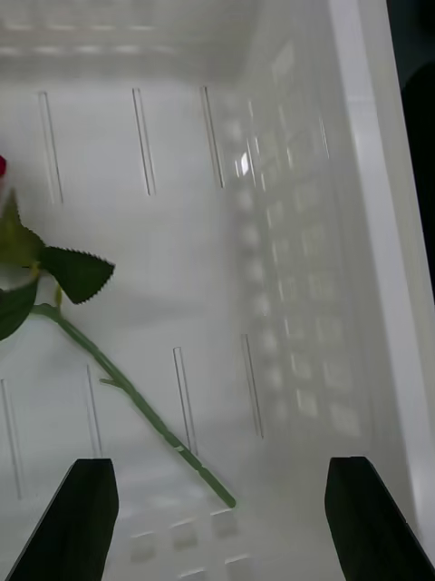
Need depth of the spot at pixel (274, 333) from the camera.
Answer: That's 246 mm.
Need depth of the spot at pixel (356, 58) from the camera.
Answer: That's 161 mm.
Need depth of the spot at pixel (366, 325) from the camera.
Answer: That's 167 mm.
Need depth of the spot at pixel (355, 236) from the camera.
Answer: That's 166 mm.
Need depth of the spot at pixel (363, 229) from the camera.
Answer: That's 161 mm.
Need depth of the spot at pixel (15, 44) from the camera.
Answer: That's 221 mm.
